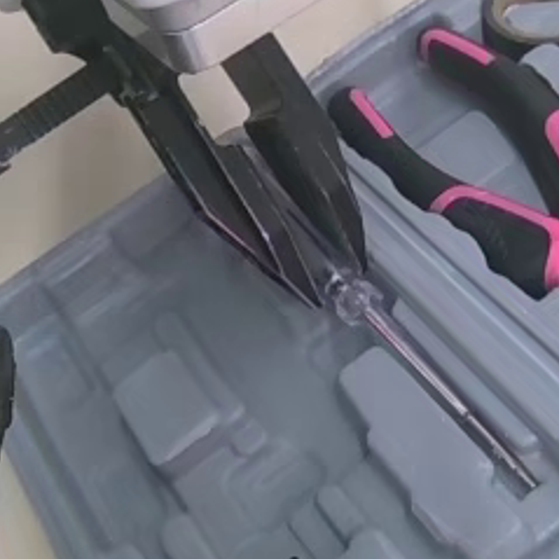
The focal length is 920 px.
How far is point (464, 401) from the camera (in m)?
0.232
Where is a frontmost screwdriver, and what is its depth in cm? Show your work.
Location: (352, 295)
Edges: (330, 276), (524, 463)
Span in pixels = sqrt((524 - 330)**2 + (463 - 276)**2) = 269 px
True span ~ 7.5 cm
Depth = focal length * true span / span in pixels = 920 * 7.5 / 269 = 25.7 cm
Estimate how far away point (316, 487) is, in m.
0.236
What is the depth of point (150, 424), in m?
0.250
